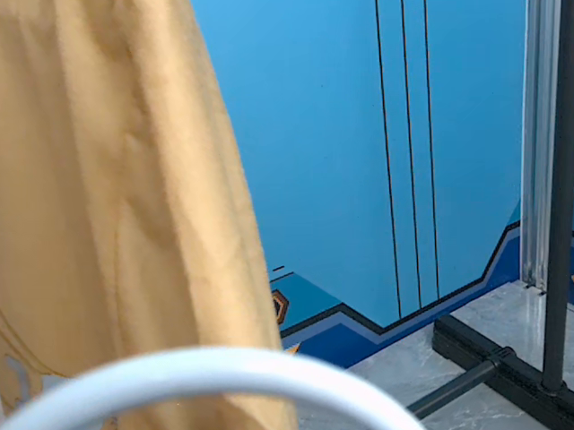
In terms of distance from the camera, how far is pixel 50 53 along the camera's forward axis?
0.20 meters

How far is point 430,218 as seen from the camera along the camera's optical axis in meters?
0.81

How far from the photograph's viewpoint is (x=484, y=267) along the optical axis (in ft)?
2.94

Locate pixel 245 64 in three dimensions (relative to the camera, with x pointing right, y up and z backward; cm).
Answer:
(-3.4, 13.9, -63.1)

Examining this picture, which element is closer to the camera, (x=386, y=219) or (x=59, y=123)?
(x=59, y=123)

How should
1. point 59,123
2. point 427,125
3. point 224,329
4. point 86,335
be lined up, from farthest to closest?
point 427,125
point 86,335
point 59,123
point 224,329

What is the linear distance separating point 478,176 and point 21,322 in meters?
0.70

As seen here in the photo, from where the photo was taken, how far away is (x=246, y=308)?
0.15 m

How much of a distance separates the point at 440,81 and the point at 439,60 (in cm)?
2.4

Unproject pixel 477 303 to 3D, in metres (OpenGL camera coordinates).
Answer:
(0.287, -0.124, -0.857)

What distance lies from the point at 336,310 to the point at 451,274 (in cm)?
20.4

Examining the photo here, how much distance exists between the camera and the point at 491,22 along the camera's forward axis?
2.555ft

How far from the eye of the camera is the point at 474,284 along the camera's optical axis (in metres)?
0.89

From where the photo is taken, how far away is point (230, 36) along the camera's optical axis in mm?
619

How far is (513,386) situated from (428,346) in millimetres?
154

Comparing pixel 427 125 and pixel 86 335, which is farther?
pixel 427 125

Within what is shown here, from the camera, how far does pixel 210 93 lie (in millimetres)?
159
